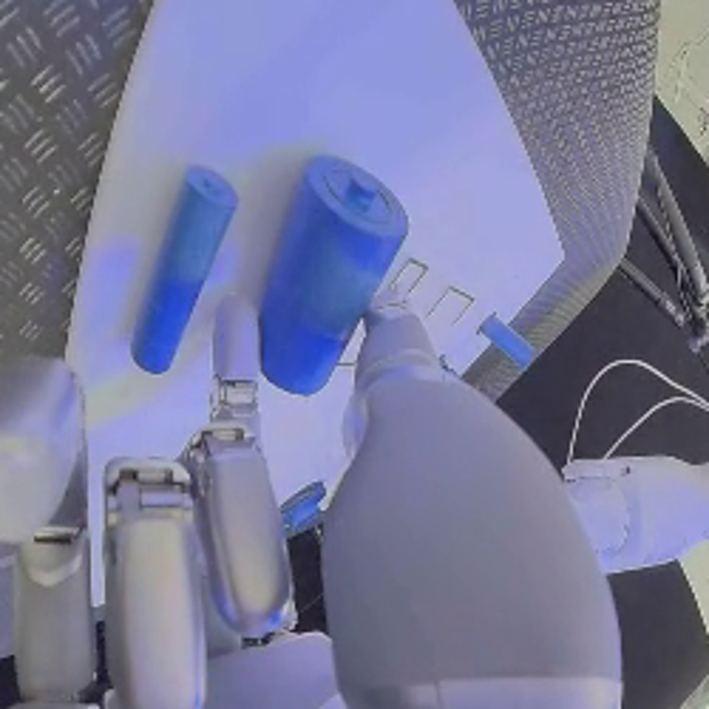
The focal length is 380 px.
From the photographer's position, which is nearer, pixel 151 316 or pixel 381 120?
pixel 151 316

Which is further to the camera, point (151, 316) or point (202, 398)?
point (202, 398)

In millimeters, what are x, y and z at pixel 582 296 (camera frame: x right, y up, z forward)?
(378, 84, 581)

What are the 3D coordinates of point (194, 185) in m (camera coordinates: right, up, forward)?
(-0.035, 0.031, 0.079)

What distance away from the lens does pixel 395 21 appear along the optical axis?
0.094 m

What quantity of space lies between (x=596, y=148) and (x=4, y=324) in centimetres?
32.4

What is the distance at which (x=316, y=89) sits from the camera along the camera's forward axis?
94 mm

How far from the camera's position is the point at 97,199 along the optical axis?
0.246ft

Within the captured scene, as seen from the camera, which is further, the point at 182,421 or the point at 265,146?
the point at 182,421

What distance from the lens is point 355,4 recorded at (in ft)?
0.276

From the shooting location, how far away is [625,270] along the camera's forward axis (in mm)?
665

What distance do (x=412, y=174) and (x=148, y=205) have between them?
95 millimetres

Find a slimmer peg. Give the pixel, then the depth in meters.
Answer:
(180, 265), 0.086 meters

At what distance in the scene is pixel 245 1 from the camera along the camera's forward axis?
0.069 meters

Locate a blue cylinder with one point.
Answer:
[324, 265]

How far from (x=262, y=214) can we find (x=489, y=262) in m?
0.172

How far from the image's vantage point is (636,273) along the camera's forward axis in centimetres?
65.2

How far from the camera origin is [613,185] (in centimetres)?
30.1
